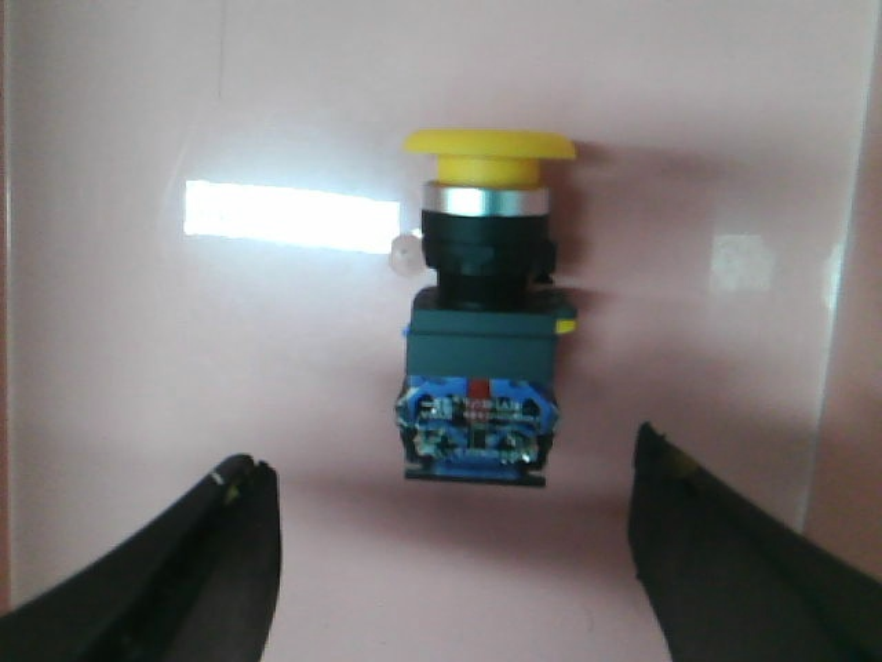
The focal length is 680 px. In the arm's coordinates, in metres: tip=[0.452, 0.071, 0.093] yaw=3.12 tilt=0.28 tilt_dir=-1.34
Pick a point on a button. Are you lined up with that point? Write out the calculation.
Button: pixel (480, 331)
Where the gripper would land: (464, 444)
Gap right in the image ~ 0.004 m
Gap up in the image ~ 0.025 m
Image right, in the arm's axes = (cos(yaw), sin(yaw)) = (cos(3.12), sin(3.12)) = (-1.000, 0.022)
Image up, in the arm's axes = (-sin(yaw), cos(yaw)) = (-0.022, -1.000)
Move = gap right * image right + gap up * image up = 0.004 * (-1.000, 0.022) + 0.025 * (-0.022, -1.000) = (-0.005, -0.025) m
New position = tip + move = (0.452, 0.071) + (-0.005, -0.025) = (0.447, 0.046) m
Length of the move = sqrt((-0.005)**2 + (-0.025)**2) = 0.025 m
Lined up (within 0.02 m)? 0.025 >= 0.02, so no
